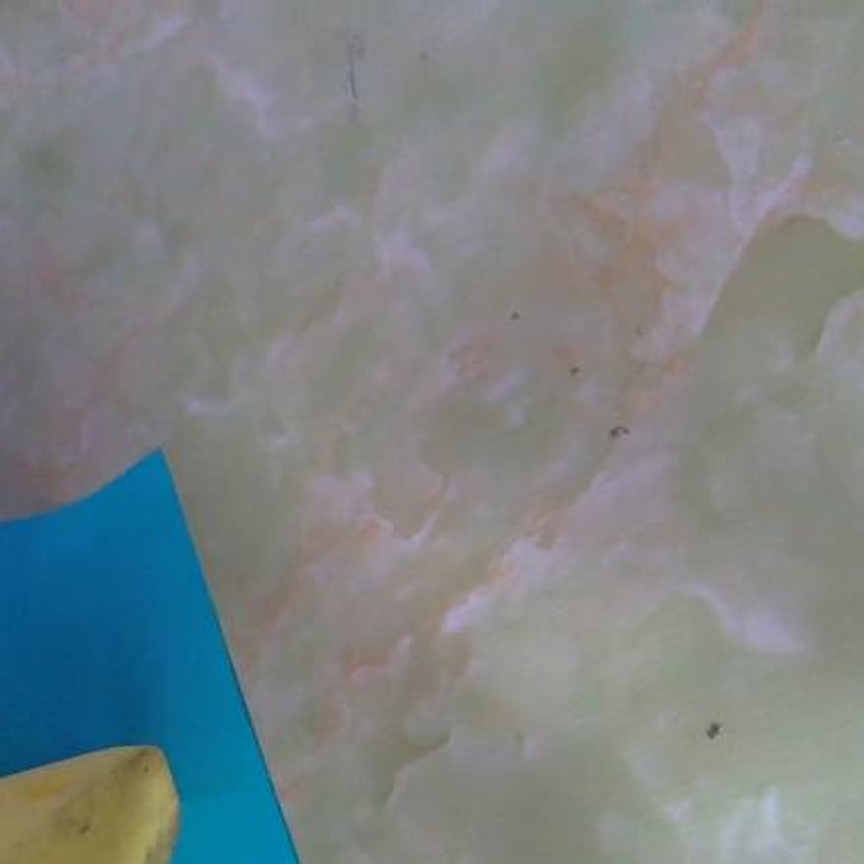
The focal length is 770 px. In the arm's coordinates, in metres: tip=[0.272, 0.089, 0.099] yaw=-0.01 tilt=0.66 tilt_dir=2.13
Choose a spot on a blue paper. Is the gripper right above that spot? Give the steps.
Blue paper: pixel (64, 637)
Where the gripper would land: (708, 673)
Gap right in the picture ≈ -0.208 m
Gap up in the picture ≈ 0.005 m
Picture right, in the arm's axes = (cos(yaw), sin(yaw)) = (cos(-0.01), sin(-0.01)) = (1.000, -0.010)
Picture up, in the arm's axes = (-sin(yaw), cos(yaw)) = (0.010, 1.000)
Move = gap right × picture right + gap up × picture up = -0.208 × (1.000, -0.010) + 0.005 × (0.010, 1.000) = (-0.208, 0.007) m
Goal = tip + move = (0.272, 0.089) + (-0.208, 0.007) = (0.064, 0.096) m
Length of the move = √((-0.208)² + 0.007²) = 0.208 m
Lined up (within 0.02 m)? 0.208 ≥ 0.02, so no
